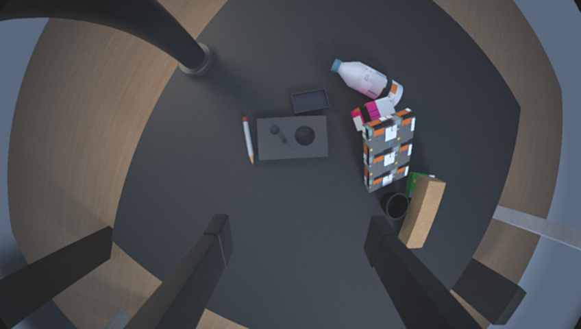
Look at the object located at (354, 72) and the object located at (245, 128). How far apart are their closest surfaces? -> 21.4 centimeters.
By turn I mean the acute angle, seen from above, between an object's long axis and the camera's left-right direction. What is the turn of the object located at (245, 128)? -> 80 degrees.
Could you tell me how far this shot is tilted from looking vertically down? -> 4 degrees.
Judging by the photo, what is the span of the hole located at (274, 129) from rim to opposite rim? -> 2.1 centimeters.
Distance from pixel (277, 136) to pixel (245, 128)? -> 7.2 centimeters.
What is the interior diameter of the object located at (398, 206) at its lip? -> 5.8 centimeters.
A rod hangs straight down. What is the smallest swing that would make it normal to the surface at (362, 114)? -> 90 degrees.
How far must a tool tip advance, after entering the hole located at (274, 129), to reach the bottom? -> 0.6 centimeters.
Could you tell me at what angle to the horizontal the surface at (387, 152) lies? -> 36 degrees.
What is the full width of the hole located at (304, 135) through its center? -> 4.4 centimeters.
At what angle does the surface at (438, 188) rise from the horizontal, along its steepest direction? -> 10 degrees.
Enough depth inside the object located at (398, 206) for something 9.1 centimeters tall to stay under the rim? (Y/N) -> N.
